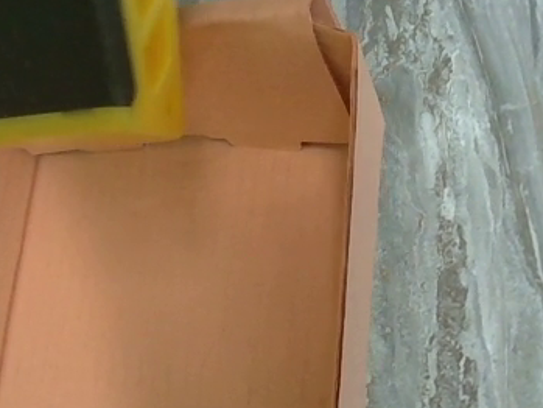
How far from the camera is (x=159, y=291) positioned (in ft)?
0.475

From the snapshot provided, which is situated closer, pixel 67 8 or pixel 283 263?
pixel 67 8

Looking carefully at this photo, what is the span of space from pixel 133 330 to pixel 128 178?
37 mm

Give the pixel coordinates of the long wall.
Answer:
[350,273]

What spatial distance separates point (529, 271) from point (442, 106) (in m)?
0.121

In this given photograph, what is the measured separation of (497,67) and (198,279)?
0.935ft

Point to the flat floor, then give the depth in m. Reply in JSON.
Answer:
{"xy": [167, 397], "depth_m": 0.139}

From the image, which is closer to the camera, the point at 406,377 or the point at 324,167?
the point at 324,167

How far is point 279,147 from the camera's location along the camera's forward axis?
14.2 cm

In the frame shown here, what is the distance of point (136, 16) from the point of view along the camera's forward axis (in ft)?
0.260

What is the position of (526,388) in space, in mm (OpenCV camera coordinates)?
(150, 108, 337)

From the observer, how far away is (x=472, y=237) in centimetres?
32.1

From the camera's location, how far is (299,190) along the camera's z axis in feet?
0.459

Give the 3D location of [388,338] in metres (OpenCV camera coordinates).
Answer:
(0.052, 0.060, 0.266)

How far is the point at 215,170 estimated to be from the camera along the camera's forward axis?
14.7cm

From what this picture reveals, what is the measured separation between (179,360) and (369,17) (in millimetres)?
204

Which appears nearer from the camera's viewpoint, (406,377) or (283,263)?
(283,263)

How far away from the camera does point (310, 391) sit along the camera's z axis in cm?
12.9

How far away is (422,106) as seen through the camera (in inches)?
12.05
